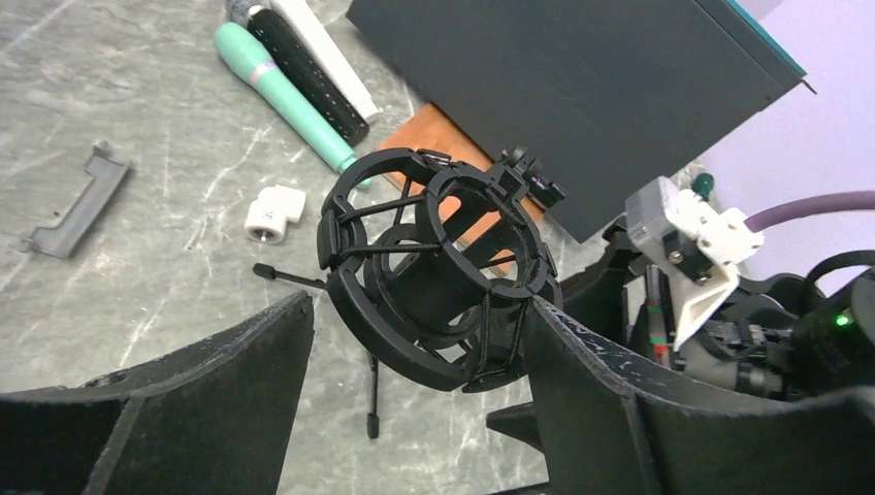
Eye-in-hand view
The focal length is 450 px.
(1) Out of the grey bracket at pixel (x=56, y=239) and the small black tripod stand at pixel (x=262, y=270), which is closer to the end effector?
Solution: small black tripod stand
